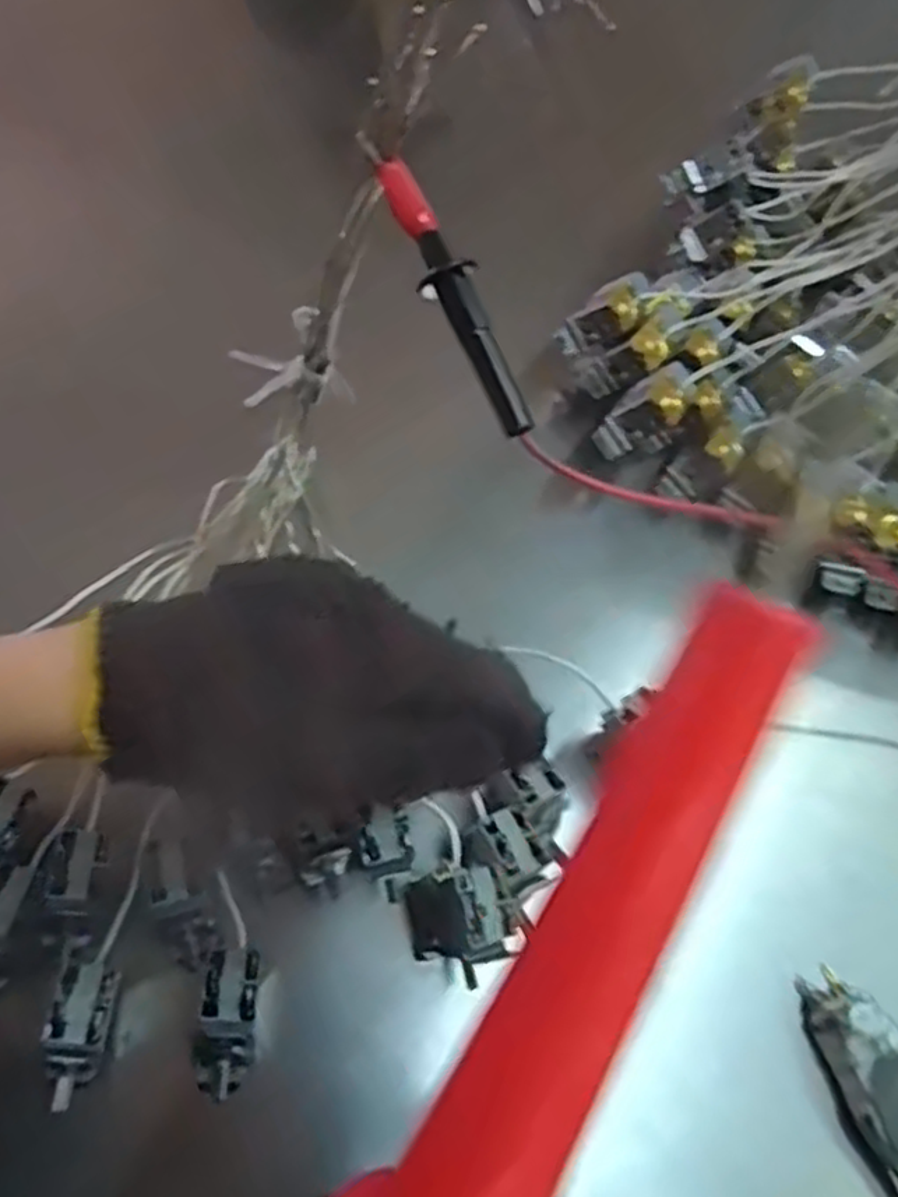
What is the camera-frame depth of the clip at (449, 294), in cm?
35.6
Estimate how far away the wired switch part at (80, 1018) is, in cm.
34.5
